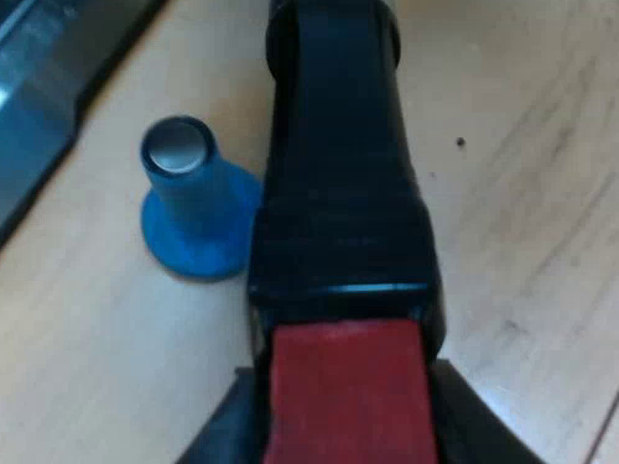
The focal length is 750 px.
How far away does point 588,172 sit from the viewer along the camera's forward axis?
0.31 m

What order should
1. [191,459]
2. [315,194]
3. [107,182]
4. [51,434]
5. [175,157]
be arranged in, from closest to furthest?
1. [191,459]
2. [315,194]
3. [175,157]
4. [51,434]
5. [107,182]

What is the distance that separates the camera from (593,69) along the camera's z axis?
33.2 centimetres

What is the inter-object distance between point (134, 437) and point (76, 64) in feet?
0.47

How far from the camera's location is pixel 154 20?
0.34 metres

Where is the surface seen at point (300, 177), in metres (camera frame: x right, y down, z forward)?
(-0.001, -0.008, 0.113)

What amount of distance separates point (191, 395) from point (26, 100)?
0.12 meters

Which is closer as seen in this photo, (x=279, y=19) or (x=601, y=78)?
(x=279, y=19)

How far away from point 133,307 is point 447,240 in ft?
0.42

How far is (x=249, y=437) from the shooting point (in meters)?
0.09

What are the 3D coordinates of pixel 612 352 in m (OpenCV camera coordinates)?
(0.116, 0.046, 0.286)

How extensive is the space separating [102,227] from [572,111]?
8.04 inches

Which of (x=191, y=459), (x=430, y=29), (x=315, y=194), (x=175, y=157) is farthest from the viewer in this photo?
(x=430, y=29)

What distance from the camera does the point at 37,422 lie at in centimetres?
27.9

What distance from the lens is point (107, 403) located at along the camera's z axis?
28.2 centimetres

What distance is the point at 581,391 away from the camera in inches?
11.05

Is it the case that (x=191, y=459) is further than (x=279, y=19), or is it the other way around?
(x=279, y=19)

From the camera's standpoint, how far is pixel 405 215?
10.7 centimetres

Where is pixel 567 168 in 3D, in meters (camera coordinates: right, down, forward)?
(0.108, -0.026, 0.315)

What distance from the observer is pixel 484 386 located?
0.28 m

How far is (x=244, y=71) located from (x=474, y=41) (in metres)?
0.10

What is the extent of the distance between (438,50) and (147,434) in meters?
0.20

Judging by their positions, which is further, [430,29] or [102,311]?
[430,29]
